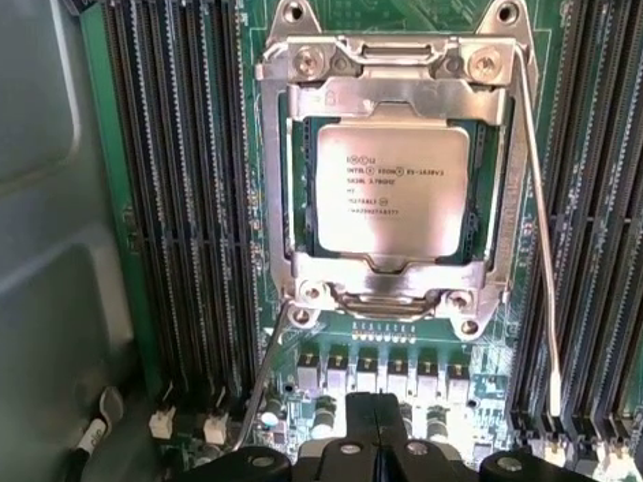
is the spot at (x=382, y=361) further away than 0.1 m from cam
(a) No
(b) Yes

b

is the spot at (x=324, y=36) further away than 0.23 m from cam
(a) Yes
(b) No

b

is the spot at (x=615, y=7) further away than 0.07 m from cam
(a) No
(b) Yes

b

is the spot at (x=479, y=402) further away than 0.3 m from cam
(a) No
(b) Yes

a

is the spot at (x=337, y=256) further away than 0.3 m from cam
(a) No
(b) Yes

a

